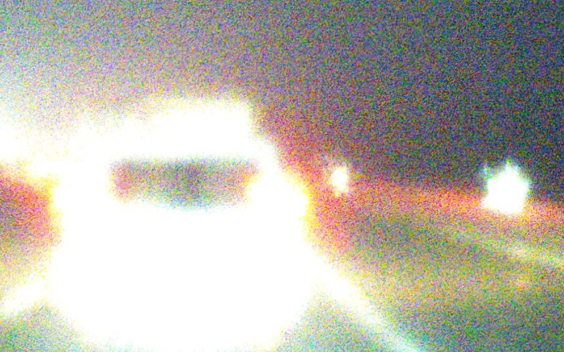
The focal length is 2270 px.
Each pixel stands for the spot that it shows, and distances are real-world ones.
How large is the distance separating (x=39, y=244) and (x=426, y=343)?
18.0 feet

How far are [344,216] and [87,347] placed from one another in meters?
2.00

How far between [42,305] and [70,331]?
316mm

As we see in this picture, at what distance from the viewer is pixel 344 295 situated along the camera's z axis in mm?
15768

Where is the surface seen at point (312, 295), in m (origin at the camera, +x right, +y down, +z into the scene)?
(0.21, 0.83, 15.81)

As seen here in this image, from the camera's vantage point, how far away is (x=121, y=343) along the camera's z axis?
1561 cm

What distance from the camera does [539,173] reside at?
3848cm

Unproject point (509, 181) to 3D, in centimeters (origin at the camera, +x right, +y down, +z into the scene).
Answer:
(384, 10, 3844)

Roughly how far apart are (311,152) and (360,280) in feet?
3.17

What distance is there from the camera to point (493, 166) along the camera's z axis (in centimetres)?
3832

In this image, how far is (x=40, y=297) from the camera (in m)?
15.5

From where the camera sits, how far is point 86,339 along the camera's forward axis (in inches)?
614

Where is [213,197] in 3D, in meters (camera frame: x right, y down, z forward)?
(-0.47, 0.14, 15.75)

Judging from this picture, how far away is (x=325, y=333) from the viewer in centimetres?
1576

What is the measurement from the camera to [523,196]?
38.5 metres

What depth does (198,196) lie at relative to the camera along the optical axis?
1577cm
